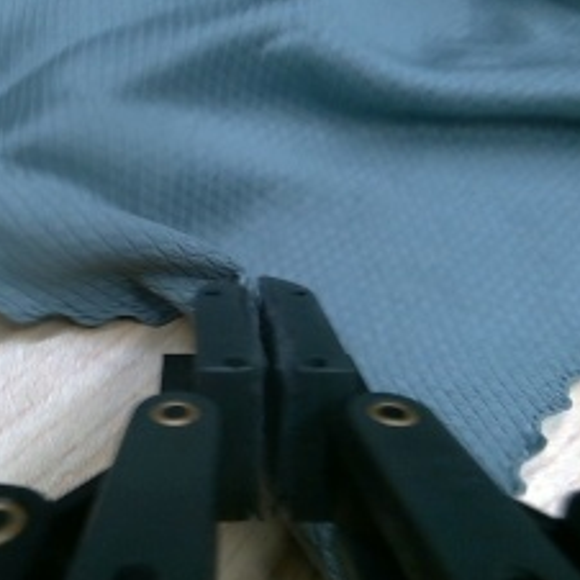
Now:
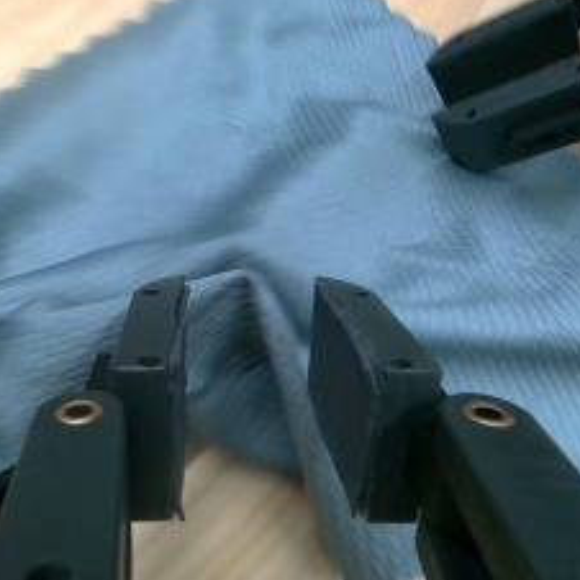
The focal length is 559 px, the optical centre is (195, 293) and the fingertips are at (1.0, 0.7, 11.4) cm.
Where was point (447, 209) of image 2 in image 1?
[489, 12]
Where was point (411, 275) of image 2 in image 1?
[457, 54]
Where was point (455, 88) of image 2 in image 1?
out of view
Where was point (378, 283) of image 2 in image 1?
[424, 59]
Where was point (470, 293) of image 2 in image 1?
[515, 57]
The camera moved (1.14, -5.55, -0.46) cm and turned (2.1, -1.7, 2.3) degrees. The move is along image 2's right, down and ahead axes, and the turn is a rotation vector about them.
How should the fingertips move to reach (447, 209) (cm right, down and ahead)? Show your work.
In image 1: (489, 12)
Lens distortion: small
With the camera's turn undone = (489, 12) rotated by (-2.1, 1.7, -2.3) degrees = (494, 21)
Parallax in y = 21 − 209 = -188 px
Pixels from centre = 21 − 293 = -272 px
Depth = (focal length × move down − pixels from centre × move ahead) / parallax = (559 × (-5.55) − (-272) × (-0.46)) / (-188) = (-3102.45 − 125.12) / (-188) = -3227.57 / (-188) = 17.2 cm
Right of the camera = (x − centre x) × depth / focal length = (447 − 195) × 17.2 / 559 = 7.8 cm
Down from the camera = (y − centre y) × depth / focal length = (209 − 293) × 17.2 / 559 = -2.6 cm
Offset = (right, down, depth) − fingertips = (7.8, -2.6, 17.2) − (1.0, 0.7, 11.4) = (6.8, -3.3, 5.8) cm
Is that point where the fingertips would close? no
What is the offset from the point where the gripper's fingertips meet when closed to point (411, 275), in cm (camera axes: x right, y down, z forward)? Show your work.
In image 1: (457, 54)
Lens distortion: small
With the camera's turn undone = (457, 54) rotated by (-2.1, 1.7, -2.3) degrees = (464, 64)
Parallax in y = 64 − 275 = -211 px
Pixels from centre = 64 − 293 = -229 px
Depth = (focal length × move down − pixels from centre × move ahead) / parallax = (559 × (-5.55) − (-229) × (-0.46)) / (-211) = (-3102.45 − 105.34) / (-211) = -3207.79 / (-211) = 15.2 cm
Right of the camera = (x − centre x) × depth / focal length = (411 − 195) × 15.2 / 559 = 5.9 cm
Down from the camera = (y − centre y) × depth / focal length = (275 − 293) × 15.2 / 559 = -0.5 cm
Offset = (right, down, depth) − fingertips = (5.9, -0.5, 15.2) − (1.0, 0.7, 11.4) = (4.9, -1.2, 3.8) cm
Is that point where the fingertips would close? no
